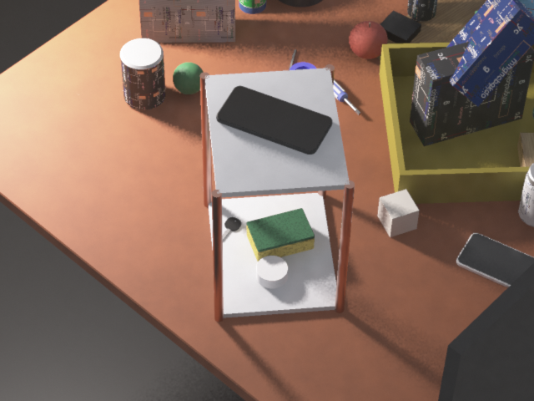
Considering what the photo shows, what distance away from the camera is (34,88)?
278.8 cm

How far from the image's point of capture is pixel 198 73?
274.8 centimetres

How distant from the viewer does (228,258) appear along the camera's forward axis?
2.542m

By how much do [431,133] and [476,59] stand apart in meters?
0.194

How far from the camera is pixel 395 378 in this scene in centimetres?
241.4

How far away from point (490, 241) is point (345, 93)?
0.390 meters

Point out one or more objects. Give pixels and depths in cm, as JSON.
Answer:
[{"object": "box", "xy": [400, 27], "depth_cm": 286.4}, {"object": "phone", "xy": [274, 119], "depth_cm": 232.2}]

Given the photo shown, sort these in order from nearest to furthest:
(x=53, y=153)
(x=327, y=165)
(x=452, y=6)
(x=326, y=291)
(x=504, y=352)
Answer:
(x=504, y=352) < (x=327, y=165) < (x=326, y=291) < (x=53, y=153) < (x=452, y=6)

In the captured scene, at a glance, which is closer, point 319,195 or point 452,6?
point 319,195

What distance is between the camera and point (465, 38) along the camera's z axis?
8.772 ft

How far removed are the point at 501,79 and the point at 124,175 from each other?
0.646 metres

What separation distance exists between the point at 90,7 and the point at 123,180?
161.8 cm

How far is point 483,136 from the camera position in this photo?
272.5cm

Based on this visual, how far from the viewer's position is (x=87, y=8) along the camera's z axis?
4.182 m

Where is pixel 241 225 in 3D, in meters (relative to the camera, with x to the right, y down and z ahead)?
(-0.042, 0.040, 2.586)

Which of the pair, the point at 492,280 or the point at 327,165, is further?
the point at 492,280

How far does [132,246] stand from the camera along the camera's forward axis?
8.426 feet

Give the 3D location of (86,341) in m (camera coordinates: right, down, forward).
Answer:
(-0.401, 0.312, 3.511)
